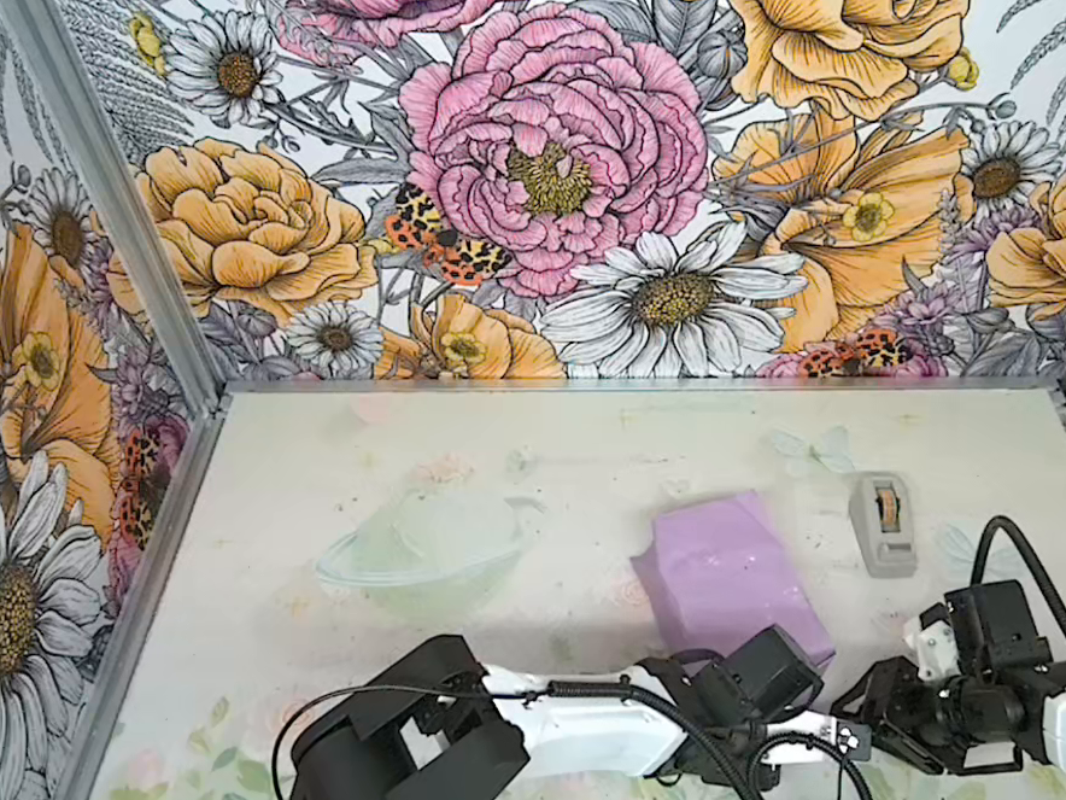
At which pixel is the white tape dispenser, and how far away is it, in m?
(877, 507), 1.061 m
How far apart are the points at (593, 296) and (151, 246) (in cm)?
53.5
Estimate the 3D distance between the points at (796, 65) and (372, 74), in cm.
44.6
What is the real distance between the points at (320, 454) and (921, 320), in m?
0.809
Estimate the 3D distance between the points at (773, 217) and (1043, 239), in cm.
33.7
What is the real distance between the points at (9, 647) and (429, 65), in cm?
70.7
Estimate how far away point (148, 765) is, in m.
0.908
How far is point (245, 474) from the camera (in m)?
1.156
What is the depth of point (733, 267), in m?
1.144
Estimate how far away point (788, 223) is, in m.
1.099
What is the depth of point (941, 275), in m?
1.168
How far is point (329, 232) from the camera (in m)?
1.110
